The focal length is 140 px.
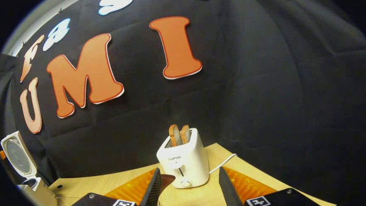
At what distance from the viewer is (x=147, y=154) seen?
526 mm

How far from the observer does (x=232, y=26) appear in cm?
50.5

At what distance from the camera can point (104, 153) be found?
1.553 feet

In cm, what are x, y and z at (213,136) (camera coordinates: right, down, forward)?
(14.5, 17.7, 59.9)

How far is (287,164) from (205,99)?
1.733 feet

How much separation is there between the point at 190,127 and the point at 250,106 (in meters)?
0.279

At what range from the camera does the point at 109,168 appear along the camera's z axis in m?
0.493

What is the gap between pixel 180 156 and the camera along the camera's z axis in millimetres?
317

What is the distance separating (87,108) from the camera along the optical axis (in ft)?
1.389

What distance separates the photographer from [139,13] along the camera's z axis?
43.6 centimetres

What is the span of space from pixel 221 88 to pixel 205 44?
22.5cm

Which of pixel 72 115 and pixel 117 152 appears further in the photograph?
pixel 117 152

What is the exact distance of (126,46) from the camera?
436 millimetres

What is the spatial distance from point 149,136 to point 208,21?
639 millimetres

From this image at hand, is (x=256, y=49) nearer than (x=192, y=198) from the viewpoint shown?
No

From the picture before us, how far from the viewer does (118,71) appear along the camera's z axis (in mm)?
439

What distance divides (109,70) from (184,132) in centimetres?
36.9

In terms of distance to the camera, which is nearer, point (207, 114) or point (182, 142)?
point (182, 142)

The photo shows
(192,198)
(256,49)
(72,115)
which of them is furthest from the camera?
(256,49)

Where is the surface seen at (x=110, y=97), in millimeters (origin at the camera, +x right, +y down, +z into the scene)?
(-267, -29, 438)

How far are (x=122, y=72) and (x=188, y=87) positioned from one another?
263 millimetres

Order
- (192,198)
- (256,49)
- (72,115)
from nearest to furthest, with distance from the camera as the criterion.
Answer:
1. (192,198)
2. (72,115)
3. (256,49)

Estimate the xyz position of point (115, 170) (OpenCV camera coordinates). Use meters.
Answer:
(-0.332, 0.362, 0.501)
